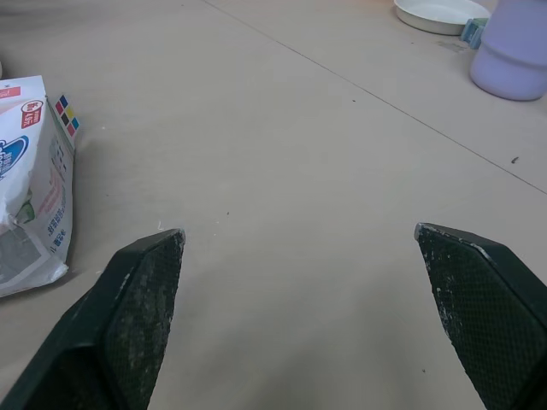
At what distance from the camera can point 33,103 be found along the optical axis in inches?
6.26

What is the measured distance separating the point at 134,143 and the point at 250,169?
0.233 ft

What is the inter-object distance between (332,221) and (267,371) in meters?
0.073

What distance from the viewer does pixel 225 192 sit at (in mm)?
168

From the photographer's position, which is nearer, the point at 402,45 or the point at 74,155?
the point at 74,155

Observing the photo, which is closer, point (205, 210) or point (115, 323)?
point (115, 323)

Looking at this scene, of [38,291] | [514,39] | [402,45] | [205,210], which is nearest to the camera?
[38,291]

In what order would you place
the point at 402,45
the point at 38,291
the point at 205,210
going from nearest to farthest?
the point at 38,291 < the point at 205,210 < the point at 402,45

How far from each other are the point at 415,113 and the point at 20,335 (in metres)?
0.241

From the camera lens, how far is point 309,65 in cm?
26.8

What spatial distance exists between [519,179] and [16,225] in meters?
0.236

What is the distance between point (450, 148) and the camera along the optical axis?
0.200 meters

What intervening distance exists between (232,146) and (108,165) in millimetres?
67

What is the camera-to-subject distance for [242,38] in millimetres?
302

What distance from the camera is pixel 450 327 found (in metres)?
0.084

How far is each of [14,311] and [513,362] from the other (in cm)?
15.4

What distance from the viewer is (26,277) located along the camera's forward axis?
12.5 centimetres

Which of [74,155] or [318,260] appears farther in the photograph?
[74,155]

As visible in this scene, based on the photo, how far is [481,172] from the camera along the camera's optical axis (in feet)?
0.609

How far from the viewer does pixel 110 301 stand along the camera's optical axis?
0.199 feet

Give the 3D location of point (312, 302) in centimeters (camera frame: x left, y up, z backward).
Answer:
(-1.5, -3.7, -12.7)

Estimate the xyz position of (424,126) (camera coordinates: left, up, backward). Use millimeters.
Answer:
(-97, 51, -215)

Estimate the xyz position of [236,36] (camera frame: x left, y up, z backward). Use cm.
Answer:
(3.4, 15.5, -30.4)
